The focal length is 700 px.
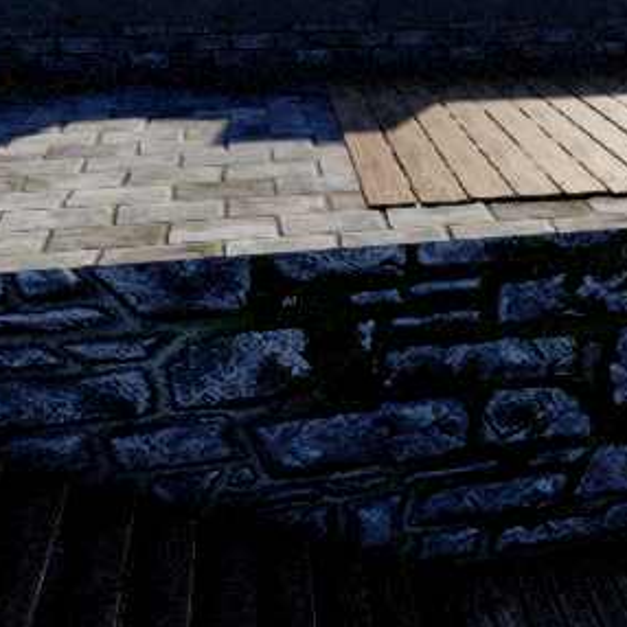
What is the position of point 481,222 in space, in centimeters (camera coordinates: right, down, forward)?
(100, -54, 401)

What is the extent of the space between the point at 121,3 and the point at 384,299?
4049mm

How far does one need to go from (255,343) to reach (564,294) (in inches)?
72.8

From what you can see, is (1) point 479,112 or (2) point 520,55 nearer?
(1) point 479,112

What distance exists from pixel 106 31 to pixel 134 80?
1.54ft

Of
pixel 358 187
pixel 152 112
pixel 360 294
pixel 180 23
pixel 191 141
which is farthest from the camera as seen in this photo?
pixel 180 23

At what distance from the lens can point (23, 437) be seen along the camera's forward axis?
169 inches

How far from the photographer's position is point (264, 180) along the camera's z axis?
468cm

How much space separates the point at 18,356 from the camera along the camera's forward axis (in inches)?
157

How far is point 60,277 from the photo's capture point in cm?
375

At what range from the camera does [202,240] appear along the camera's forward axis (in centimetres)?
399

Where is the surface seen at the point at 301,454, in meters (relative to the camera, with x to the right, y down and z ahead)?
(-0.05, 0.88, 4.58)

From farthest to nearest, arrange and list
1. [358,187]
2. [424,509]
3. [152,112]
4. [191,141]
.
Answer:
1. [152,112]
2. [191,141]
3. [424,509]
4. [358,187]

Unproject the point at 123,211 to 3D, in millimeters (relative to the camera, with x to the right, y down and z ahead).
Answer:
(-1102, -622, 4295)

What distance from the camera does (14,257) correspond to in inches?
152

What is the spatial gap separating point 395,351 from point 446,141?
1817 mm

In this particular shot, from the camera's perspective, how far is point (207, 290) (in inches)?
152

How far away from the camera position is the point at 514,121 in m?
5.42

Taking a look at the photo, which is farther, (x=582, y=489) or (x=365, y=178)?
(x=582, y=489)

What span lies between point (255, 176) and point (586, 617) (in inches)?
153

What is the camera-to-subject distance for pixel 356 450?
15.1ft

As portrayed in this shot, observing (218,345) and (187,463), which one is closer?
(218,345)

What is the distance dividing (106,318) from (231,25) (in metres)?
3.65
